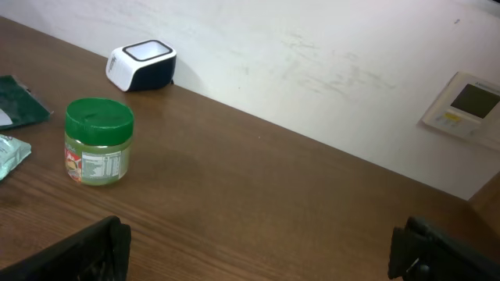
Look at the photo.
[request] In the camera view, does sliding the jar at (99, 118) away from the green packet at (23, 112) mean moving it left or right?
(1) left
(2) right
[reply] 2
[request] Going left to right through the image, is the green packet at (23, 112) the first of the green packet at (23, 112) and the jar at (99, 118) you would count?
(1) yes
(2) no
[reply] 1
